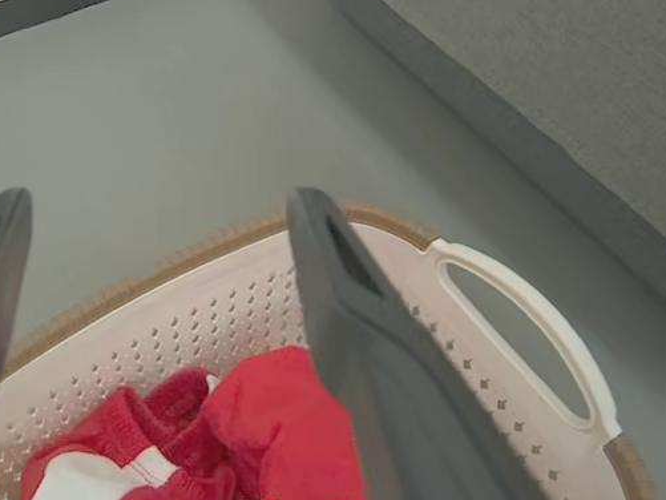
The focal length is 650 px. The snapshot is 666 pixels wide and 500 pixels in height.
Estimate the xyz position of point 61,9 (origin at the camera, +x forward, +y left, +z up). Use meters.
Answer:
(0.587, 0.264, 0.242)

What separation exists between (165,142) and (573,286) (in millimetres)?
341

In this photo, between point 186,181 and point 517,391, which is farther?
point 186,181

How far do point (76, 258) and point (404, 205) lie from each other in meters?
0.27

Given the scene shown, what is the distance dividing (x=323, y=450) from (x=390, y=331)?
262mm

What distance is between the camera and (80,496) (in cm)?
29.2

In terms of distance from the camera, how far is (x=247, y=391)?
0.35 meters

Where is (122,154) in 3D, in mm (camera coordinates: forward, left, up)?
(527, 176, 81)

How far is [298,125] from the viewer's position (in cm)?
58.3

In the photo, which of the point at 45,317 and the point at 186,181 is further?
the point at 186,181

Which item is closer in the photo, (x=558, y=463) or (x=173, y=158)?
(x=558, y=463)

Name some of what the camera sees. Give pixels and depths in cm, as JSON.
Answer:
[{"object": "basket", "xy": [156, 334], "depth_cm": 35.9}]

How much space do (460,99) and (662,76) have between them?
0.16 meters

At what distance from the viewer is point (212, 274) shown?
35.0cm

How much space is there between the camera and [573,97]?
1.469 feet

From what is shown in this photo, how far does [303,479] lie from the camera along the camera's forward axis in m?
0.33

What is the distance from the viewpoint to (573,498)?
346 millimetres

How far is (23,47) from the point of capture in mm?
565
